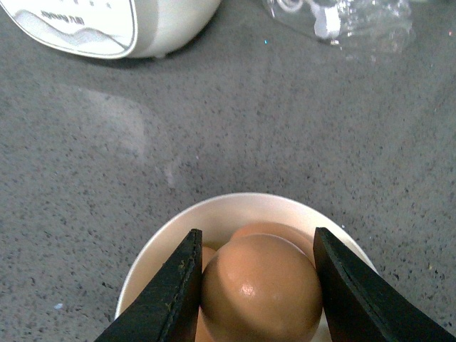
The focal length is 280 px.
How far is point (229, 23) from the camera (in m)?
0.357
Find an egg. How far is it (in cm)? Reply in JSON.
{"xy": [261, 290], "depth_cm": 8.0}
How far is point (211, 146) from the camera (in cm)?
23.7
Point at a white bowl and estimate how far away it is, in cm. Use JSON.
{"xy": [219, 215], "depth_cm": 15.0}
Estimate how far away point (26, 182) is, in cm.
21.9
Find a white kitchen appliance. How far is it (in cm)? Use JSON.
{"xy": [100, 28], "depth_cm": 25.1}
